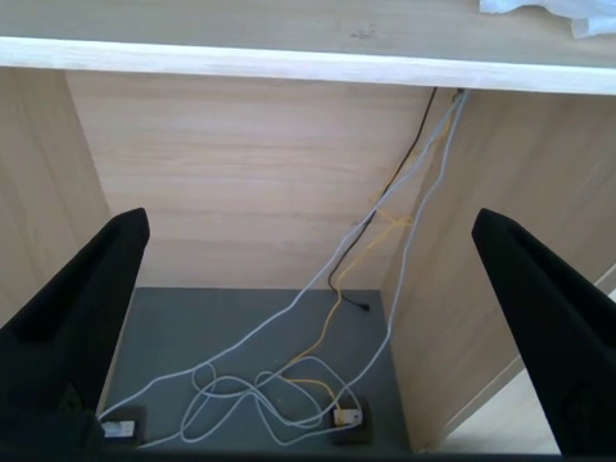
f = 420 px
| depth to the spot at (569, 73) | 10.7 in. |
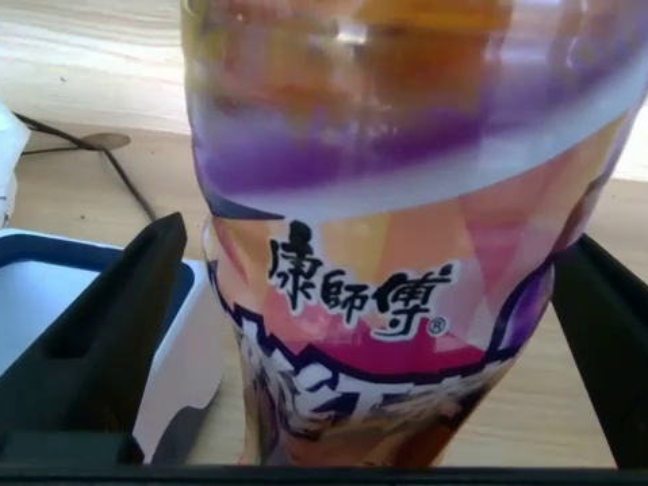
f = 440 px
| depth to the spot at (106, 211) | 13.5 in. |
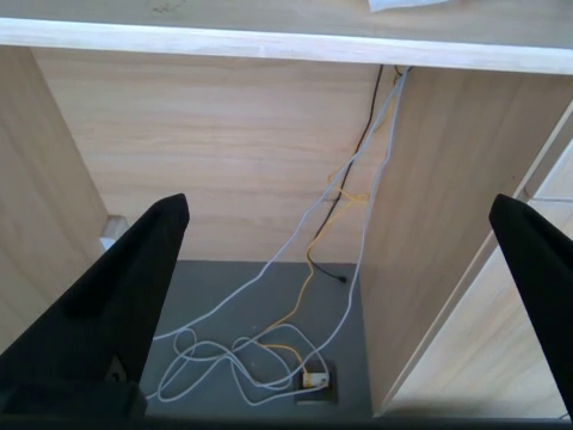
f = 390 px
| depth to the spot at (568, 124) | 12.6 in. |
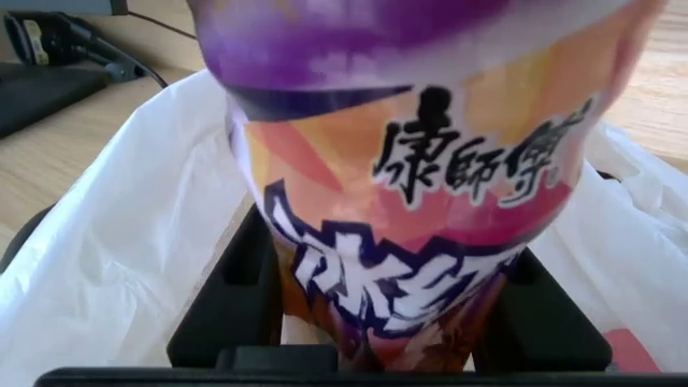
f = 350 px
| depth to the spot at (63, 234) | 4.2 in. |
